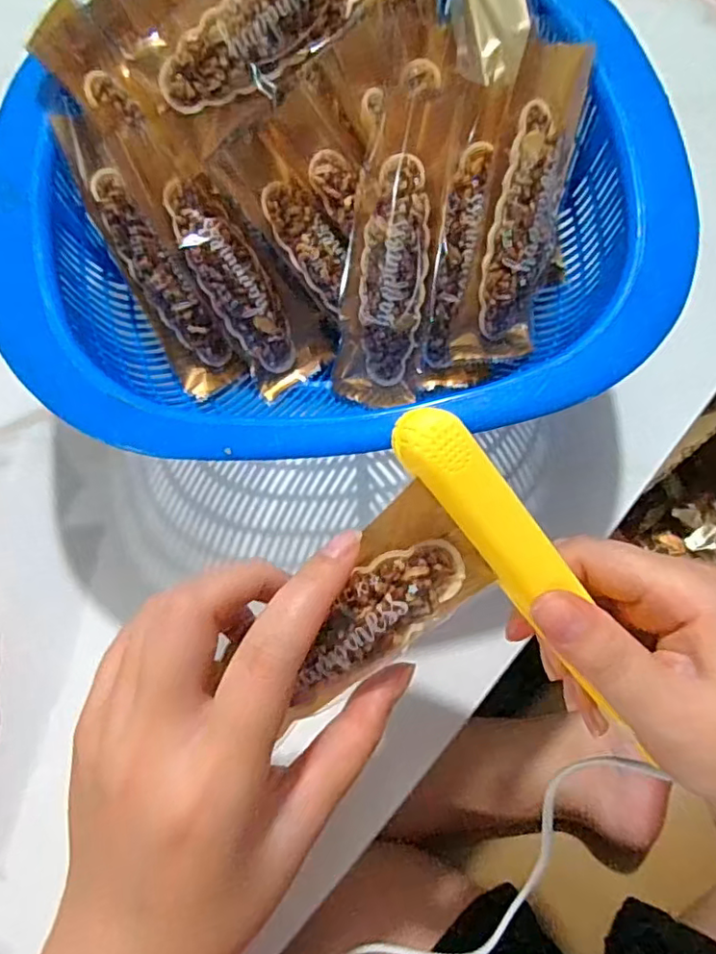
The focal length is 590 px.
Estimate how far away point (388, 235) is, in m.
0.272
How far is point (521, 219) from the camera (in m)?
0.265
